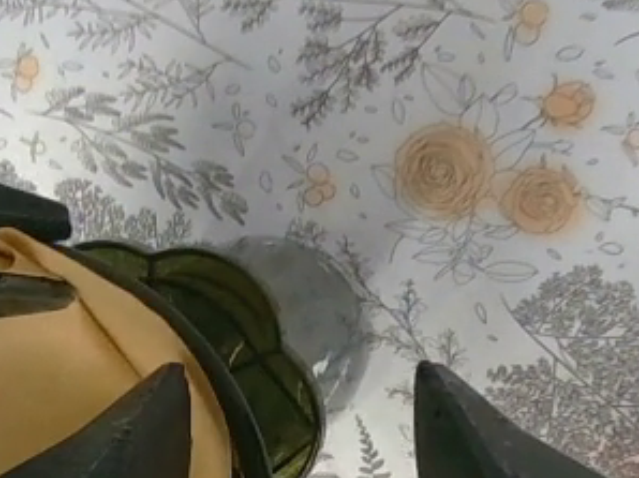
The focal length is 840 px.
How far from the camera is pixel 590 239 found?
337 millimetres

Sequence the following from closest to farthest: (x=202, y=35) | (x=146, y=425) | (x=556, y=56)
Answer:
1. (x=146, y=425)
2. (x=556, y=56)
3. (x=202, y=35)

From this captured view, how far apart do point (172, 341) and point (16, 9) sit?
28.7 centimetres

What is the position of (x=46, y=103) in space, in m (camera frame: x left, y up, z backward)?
(0.123, 0.061, -0.379)

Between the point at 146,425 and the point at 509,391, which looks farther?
the point at 509,391

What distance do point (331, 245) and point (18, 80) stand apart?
0.532 feet

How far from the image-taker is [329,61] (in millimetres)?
355

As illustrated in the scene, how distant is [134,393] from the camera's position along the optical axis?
0.122 metres

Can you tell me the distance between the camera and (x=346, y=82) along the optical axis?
35.4cm

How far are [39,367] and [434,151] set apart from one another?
0.220 m

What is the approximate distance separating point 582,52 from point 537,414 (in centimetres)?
14.6

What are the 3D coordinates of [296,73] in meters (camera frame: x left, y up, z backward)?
(0.010, 0.069, -0.357)

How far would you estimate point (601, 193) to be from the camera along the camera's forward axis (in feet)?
1.101

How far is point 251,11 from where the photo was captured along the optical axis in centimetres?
36.1

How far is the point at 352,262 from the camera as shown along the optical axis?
35.5 centimetres

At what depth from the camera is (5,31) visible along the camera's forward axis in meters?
0.382

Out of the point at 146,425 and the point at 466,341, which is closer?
the point at 146,425

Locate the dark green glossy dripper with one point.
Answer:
(256, 376)
